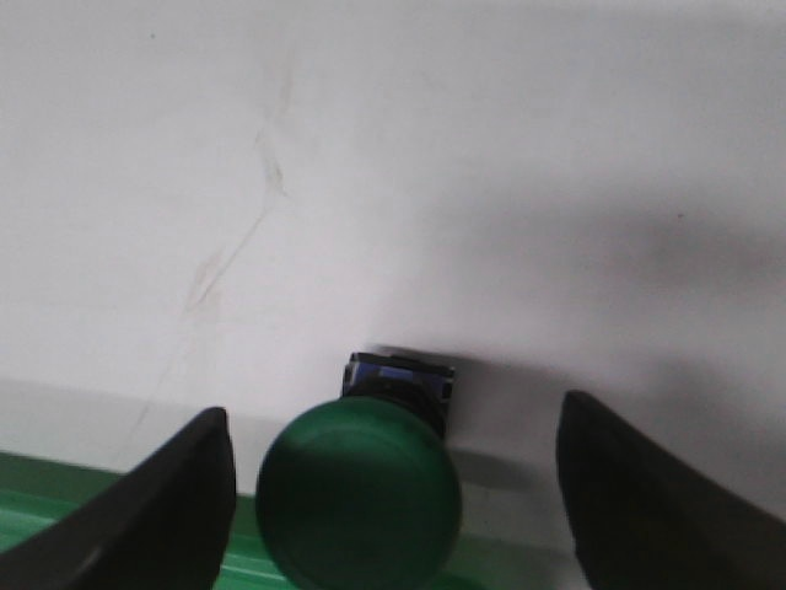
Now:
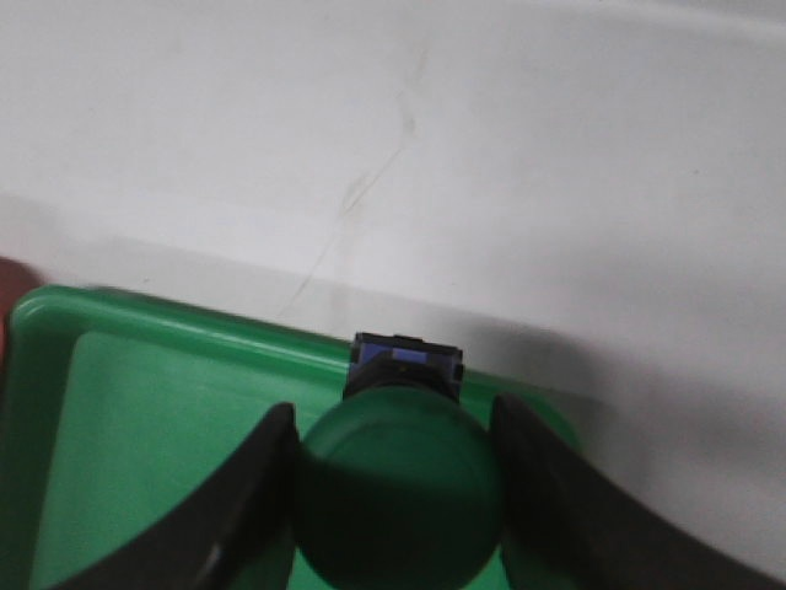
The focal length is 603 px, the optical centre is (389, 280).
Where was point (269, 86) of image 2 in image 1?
[79, 137]
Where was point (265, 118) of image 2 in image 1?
[77, 181]
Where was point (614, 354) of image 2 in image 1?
hidden
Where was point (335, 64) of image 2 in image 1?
[167, 99]
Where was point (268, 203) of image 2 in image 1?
[88, 300]
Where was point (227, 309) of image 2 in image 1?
[42, 454]
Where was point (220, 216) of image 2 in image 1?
[24, 324]
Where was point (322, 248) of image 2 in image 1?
[167, 359]
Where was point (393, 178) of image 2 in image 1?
[259, 254]
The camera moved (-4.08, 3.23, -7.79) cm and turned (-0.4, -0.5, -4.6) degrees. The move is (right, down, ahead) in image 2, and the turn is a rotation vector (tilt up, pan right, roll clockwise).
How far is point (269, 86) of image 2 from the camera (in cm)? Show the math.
Same point in image 1: (79, 137)
Lens distortion: small
Corrected for the turn = (79, 137) rotated by (0.4, 0.5, 4.6) degrees = (98, 109)
Parallax in x = 98 − 269 = -171 px
Pixels from centre = 98 − 389 = -291 px
Depth = (focal length × move right − pixels from centre × move ahead) ÷ parallax = (603 × (-4.08) − (-291) × (-7.79)) ÷ (-171) = (-2460.24 − 2266.89) ÷ (-171) = -4727.13 ÷ (-171) = 27.6 cm
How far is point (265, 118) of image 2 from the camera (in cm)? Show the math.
Same point in image 1: (77, 181)
Lens distortion: small
Corrected for the turn = (77, 181) rotated by (0.4, 0.5, 4.6) degrees = (92, 153)
Parallax in x = 92 − 265 = -173 px
Pixels from centre = 92 − 389 = -297 px
Depth = (focal length × move right − pixels from centre × move ahead) ÷ parallax = (603 × (-4.08) − (-297) × (-7.79)) ÷ (-173) = (-2460.24 − 2313.63) ÷ (-173) = -4773.87 ÷ (-173) = 27.6 cm
